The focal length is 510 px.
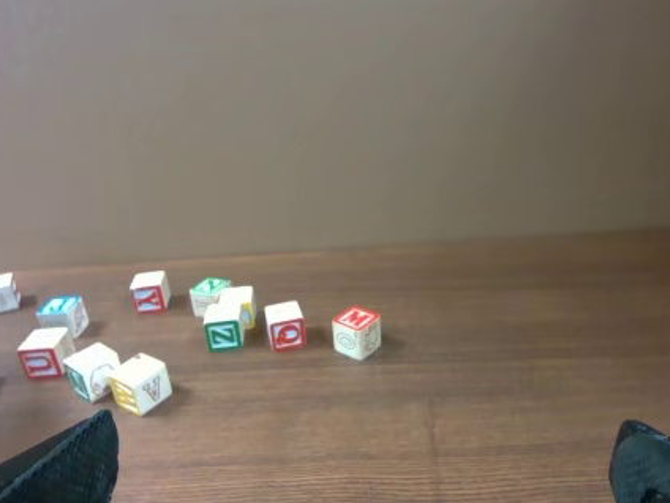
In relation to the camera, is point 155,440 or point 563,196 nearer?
point 155,440

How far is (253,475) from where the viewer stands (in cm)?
32.4

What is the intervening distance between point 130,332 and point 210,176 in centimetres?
20.3

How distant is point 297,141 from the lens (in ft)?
1.912

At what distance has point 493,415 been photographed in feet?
1.151

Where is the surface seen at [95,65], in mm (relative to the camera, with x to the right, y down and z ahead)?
(-250, -195, 553)

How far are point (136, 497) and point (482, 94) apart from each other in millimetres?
494

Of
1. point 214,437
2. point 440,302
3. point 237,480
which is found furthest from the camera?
point 440,302

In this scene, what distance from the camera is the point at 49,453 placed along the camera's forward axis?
0.078 metres

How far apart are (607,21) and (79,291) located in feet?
2.101

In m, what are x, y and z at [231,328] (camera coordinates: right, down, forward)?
(-0.088, 0.066, 0.446)

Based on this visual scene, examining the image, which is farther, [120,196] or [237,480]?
[120,196]

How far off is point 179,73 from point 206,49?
39 millimetres

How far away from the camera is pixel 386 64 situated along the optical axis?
54.7 cm

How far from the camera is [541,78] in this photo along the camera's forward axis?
55.0 centimetres

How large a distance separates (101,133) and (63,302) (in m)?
0.200

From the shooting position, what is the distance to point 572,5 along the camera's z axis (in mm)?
519

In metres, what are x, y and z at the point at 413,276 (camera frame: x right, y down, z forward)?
(0.085, 0.026, 0.550)

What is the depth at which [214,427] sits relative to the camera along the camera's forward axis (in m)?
0.366

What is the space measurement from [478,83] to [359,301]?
0.272 m

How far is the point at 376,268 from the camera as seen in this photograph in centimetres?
57.4

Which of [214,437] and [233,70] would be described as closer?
[214,437]

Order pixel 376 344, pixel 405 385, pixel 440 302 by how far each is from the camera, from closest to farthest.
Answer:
pixel 405 385, pixel 376 344, pixel 440 302
